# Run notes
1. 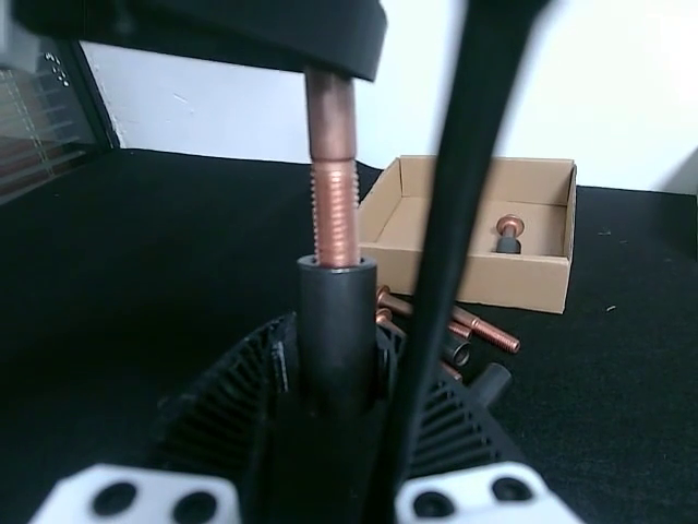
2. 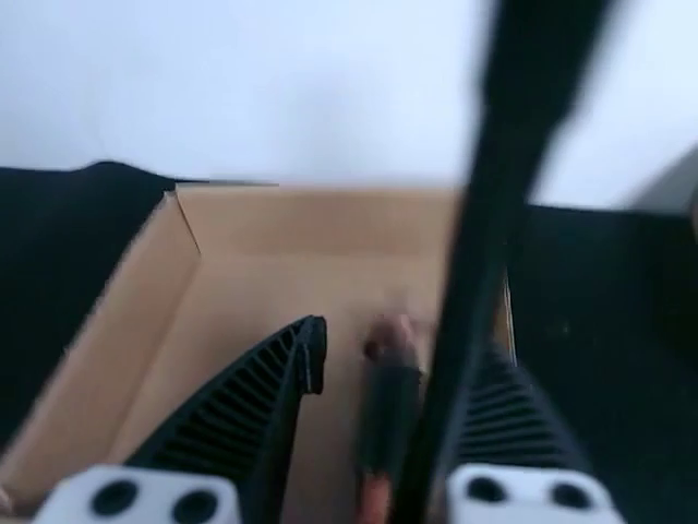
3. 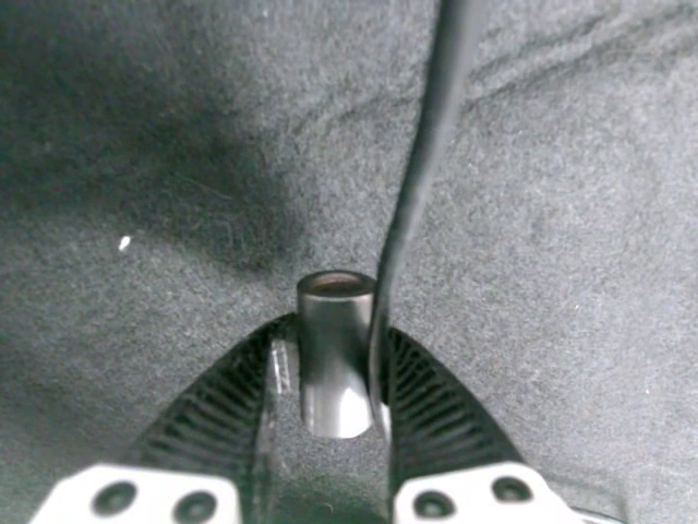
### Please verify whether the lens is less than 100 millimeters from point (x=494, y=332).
No.

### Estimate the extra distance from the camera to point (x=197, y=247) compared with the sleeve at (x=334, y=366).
32 millimeters.

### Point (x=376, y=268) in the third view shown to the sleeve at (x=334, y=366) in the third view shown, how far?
43 millimeters.

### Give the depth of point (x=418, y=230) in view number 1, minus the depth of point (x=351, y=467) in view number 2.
234 millimeters.

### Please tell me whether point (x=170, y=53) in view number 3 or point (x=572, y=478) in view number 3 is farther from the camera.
Point (x=572, y=478) in view number 3.

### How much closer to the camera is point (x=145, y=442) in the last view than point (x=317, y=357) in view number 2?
31 millimeters.

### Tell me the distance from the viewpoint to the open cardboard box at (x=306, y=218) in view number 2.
215 millimeters.

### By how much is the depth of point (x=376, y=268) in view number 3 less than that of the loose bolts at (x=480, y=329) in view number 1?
144 millimeters.

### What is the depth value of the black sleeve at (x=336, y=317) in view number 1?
104 millimeters.

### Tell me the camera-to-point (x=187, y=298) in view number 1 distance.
372 millimeters.

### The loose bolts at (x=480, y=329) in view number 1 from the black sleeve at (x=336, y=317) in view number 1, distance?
201 millimeters.

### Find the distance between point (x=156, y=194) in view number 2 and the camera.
281 millimeters.

